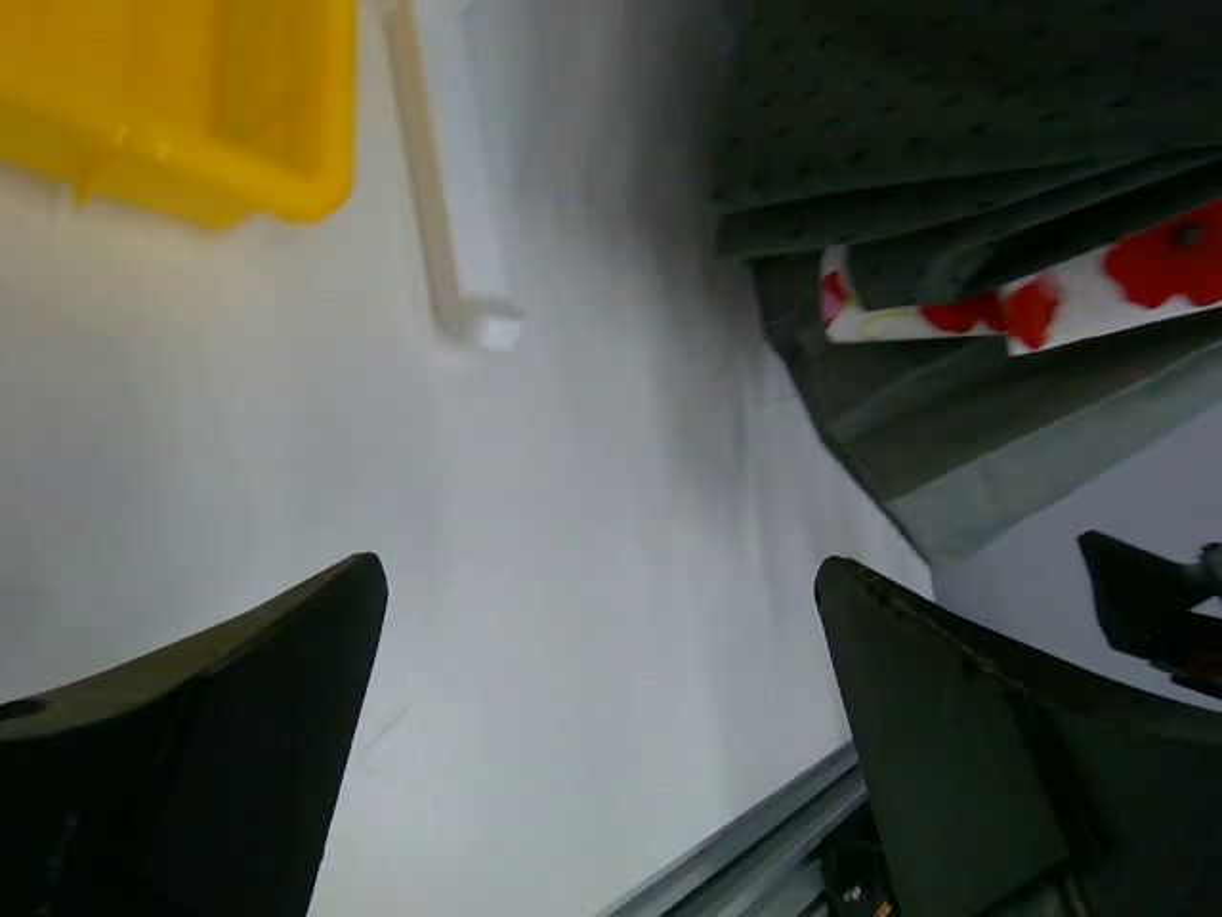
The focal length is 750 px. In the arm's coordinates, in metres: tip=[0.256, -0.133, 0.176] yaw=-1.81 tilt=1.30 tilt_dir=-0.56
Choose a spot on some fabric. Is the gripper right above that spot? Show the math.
Fabric: pixel (982, 142)
Going straight down, the gripper lands at: (243, 607)
Error right in the image ≈ 0.160 m
Error up in the image ≈ 0.176 m
Image right, in the arm's axes = (cos(yaw), sin(yaw)) = (cos(-1.81), sin(-1.81)) = (-0.237, -0.972)
Image up, in the arm's axes = (-sin(yaw), cos(yaw)) = (0.972, -0.237)
Move = error right × image right + error up × image up = 0.160 × (-0.237, -0.972) + 0.176 × (0.972, -0.237) = (0.133, -0.197) m
Target = tip + move = (0.256, -0.133) + (0.133, -0.197) = (0.389, -0.330) m
Length of the move = √(0.133² + (-0.197)²) = 0.238 m
Lined up (within 0.02 m)? 0.238 ≥ 0.02, so no
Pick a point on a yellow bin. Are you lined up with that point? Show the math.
Yellow bin: pixel (201, 113)
Going straight down, the gripper lands at: (243, 607)
Error right in the image ≈ -0.042 m
Error up in the image ≈ 0.174 m
Image right, in the arm's axes = (cos(yaw), sin(yaw)) = (cos(-1.81), sin(-1.81)) = (-0.237, -0.972)
Image up, in the arm's axes = (-sin(yaw), cos(yaw)) = (0.972, -0.237)
Move = error right × image right + error up × image up = -0.042 × (-0.237, -0.972) + 0.174 × (0.972, -0.237) = (0.179, 0.000) m
Target = tip + move = (0.256, -0.133) + (0.179, 0.000) = (0.435, -0.133) m
Length of the move = √(0.179² + 0.000²) = 0.179 m
Lined up (within 0.02 m)? 0.179 ≥ 0.02, so no
